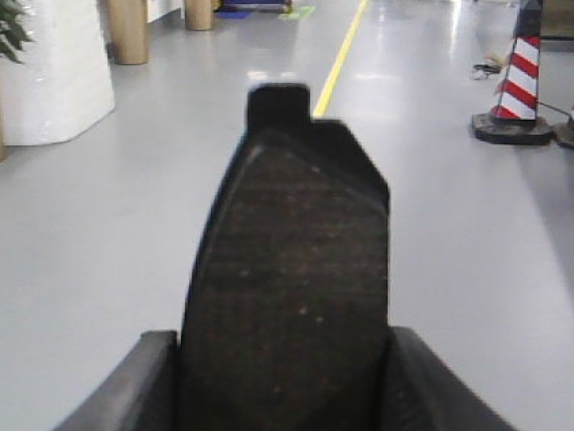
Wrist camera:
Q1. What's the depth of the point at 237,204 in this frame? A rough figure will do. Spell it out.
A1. eleven centimetres

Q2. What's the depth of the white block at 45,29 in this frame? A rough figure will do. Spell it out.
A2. three hundred fourteen centimetres

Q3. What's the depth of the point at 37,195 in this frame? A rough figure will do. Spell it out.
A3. two hundred seventy-six centimetres

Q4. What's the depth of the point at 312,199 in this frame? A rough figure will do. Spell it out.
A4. twelve centimetres

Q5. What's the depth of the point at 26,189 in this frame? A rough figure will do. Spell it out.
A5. two hundred eighty-two centimetres

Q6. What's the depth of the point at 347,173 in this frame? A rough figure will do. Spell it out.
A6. twelve centimetres

